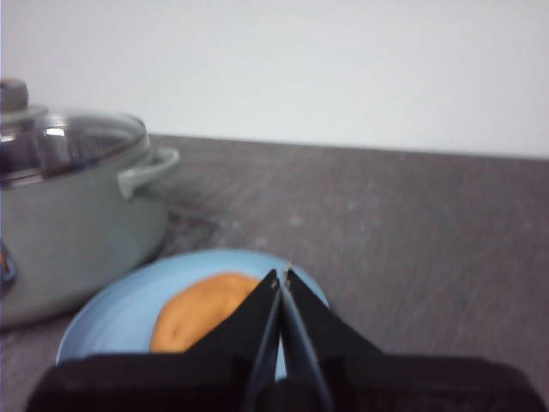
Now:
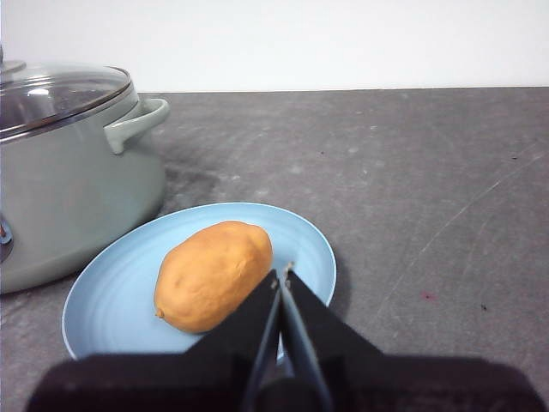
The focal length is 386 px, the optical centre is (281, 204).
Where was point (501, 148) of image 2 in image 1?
[493, 214]
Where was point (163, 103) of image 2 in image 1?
[174, 155]
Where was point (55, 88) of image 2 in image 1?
[72, 130]
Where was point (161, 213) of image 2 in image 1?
[161, 255]
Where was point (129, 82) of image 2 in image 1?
[144, 133]
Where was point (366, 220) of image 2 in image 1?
[362, 277]
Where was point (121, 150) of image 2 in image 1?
[130, 197]
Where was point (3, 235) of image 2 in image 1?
[6, 271]
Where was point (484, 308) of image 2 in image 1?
hidden
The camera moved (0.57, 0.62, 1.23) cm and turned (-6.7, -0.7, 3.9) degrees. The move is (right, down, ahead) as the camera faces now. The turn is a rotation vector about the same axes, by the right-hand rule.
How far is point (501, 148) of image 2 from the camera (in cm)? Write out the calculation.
Match in image 1: (493, 214)
Lens distortion: small
Without the rotation = (493, 214) rotated by (6.7, 0.7, -3.9) degrees = (499, 154)
Disparity in y = 154 - 148 = 6 px, too small to triangulate
Depth ≈ 47.1 cm
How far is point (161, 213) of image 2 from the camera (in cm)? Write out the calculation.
Match in image 1: (161, 255)
Lens distortion: small
Without the rotation = (161, 255) rotated by (6.7, 0.7, -3.9) degrees = (169, 217)
Disparity in x = 169 - 161 = 8 px, too small to triangulate
Depth ≈ 42.7 cm
